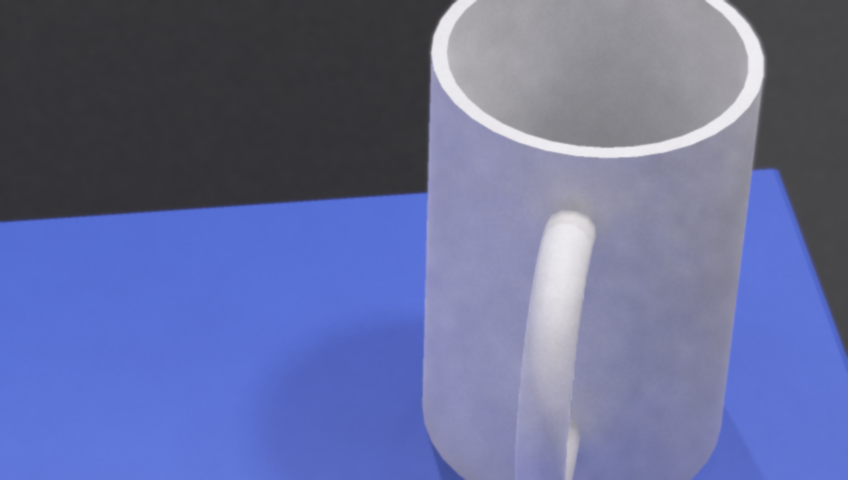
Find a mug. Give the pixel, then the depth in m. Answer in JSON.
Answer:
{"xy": [585, 234], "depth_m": 0.535}

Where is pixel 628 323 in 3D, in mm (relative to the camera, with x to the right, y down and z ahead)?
(41, 17, 560)

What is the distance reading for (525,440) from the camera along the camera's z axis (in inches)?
20.97

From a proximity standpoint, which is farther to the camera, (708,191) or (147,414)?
(147,414)

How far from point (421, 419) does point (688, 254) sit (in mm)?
89

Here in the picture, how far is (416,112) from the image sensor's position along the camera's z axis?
2.995ft

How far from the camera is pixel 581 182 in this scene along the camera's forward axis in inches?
21.11

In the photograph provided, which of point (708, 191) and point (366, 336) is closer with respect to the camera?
point (708, 191)

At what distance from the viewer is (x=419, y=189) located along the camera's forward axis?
0.93 m

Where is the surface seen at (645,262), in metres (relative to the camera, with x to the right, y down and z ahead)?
(0.044, 0.004, 0.551)

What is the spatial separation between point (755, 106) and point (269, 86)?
36.7cm

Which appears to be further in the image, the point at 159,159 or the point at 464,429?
the point at 159,159

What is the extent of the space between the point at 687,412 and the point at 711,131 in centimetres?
7.5

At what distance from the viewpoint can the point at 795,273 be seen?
0.66 meters

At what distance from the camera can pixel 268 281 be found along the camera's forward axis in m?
0.65

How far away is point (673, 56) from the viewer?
0.59m

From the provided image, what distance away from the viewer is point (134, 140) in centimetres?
90.5

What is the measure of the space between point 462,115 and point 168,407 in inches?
4.57
